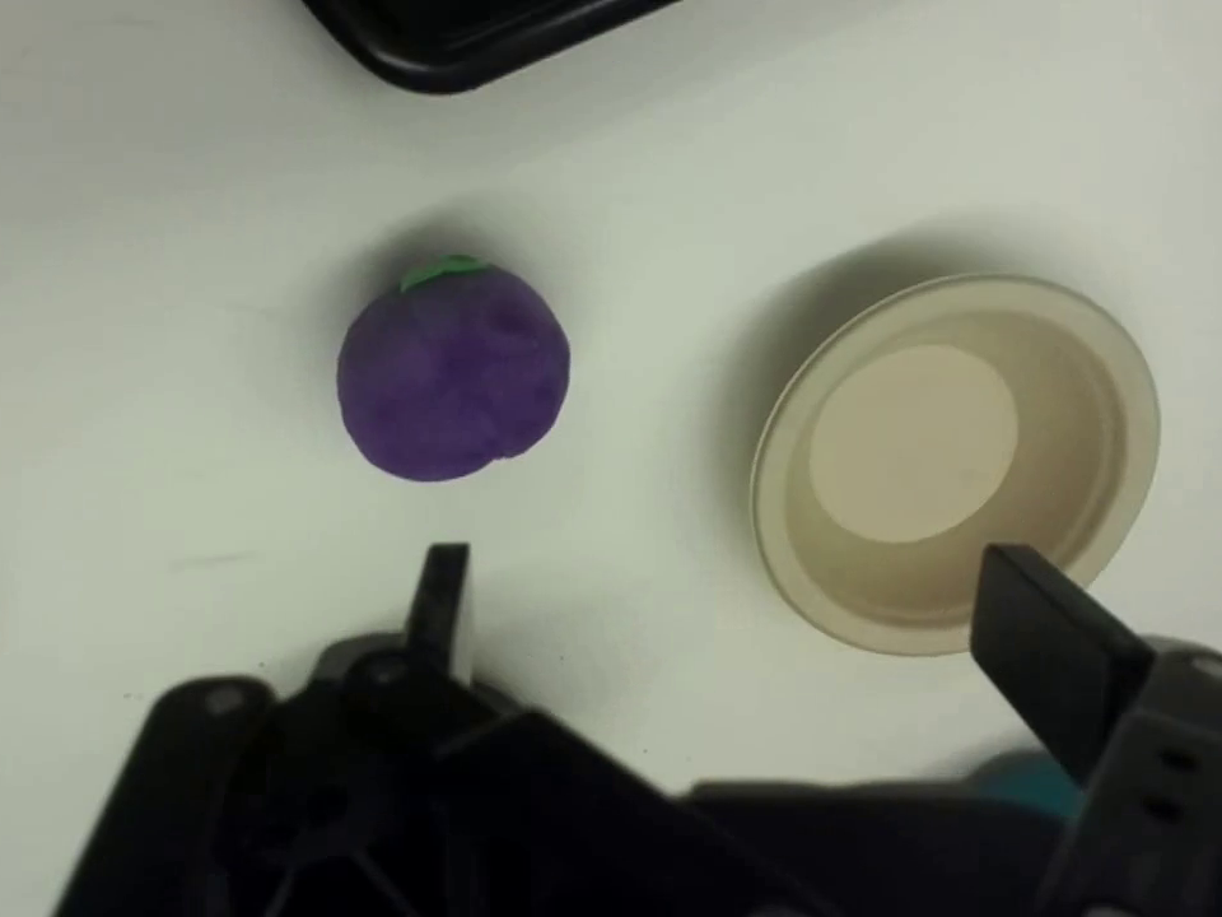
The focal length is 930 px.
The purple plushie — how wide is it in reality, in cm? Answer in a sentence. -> Side to side, the width of the purple plushie is about 7.7 centimeters.
